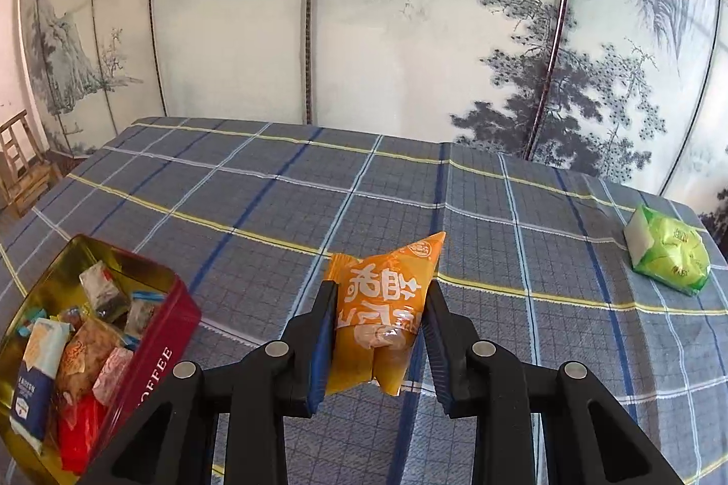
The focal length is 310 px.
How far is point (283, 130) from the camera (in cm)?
51.8
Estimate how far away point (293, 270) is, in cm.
28.1
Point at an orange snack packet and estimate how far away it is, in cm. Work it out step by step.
Location: (380, 291)
Edges: (337, 299), (419, 322)
Apparent size = √((419 − 337)² + (322 − 299)²) = 85 px
True size ≈ 3.0 cm
Depth = focal length × true size / apparent size = 310 × 3.0 / 85 = 10.9 cm
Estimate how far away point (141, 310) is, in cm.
19.6
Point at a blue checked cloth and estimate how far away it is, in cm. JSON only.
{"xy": [245, 207], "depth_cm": 34.9}
